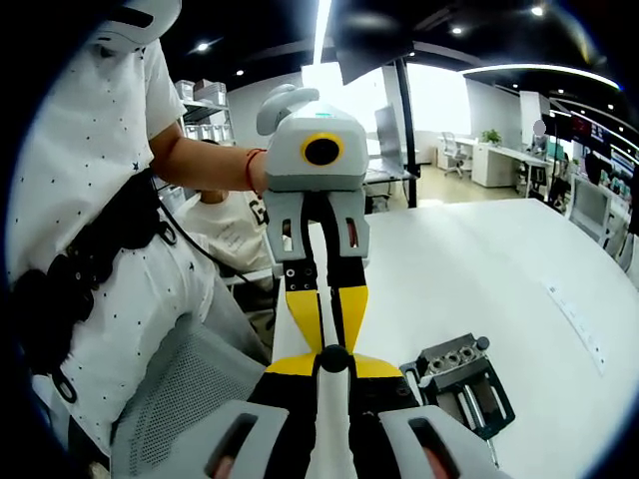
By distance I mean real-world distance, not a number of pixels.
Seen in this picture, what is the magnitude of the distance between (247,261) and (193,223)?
28.8 centimetres

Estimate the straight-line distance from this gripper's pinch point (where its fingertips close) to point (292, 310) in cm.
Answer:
3.7

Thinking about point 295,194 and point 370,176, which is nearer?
point 295,194

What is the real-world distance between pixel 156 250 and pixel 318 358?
200 mm

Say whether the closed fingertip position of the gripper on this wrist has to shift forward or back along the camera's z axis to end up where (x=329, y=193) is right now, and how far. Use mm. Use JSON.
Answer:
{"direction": "forward", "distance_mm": 47}

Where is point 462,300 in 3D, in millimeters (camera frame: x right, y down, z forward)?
(248, 88, 327)

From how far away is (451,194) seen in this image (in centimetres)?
267.8

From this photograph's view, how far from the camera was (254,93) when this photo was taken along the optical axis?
3207mm

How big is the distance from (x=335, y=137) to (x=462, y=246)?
0.475 metres

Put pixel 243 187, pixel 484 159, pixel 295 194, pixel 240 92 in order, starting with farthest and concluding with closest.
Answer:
pixel 240 92
pixel 484 159
pixel 243 187
pixel 295 194

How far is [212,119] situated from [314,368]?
11.355 ft

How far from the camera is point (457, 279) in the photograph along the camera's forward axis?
37.3cm

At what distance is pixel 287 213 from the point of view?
0.159 meters

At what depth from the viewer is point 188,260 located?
230mm

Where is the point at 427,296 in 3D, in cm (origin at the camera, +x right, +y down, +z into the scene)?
(18.4, 8.1, 35.6)

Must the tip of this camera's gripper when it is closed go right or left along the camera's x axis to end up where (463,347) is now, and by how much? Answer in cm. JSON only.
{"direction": "right", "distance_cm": 16.7}

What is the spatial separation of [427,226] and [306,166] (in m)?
0.523

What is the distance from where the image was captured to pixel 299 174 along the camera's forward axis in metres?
0.145

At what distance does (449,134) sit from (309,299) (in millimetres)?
4603

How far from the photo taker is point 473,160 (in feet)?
9.421

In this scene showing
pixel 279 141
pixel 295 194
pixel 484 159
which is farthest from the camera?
pixel 484 159

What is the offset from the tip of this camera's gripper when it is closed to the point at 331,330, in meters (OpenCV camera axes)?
(0.002, 0.066, 0.207)

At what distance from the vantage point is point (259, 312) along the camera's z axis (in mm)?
1026

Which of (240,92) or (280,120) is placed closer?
(280,120)

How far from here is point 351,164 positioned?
0.143 metres

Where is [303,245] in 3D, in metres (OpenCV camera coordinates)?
(-0.018, -0.005, 0.151)

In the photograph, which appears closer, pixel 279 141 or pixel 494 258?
pixel 279 141
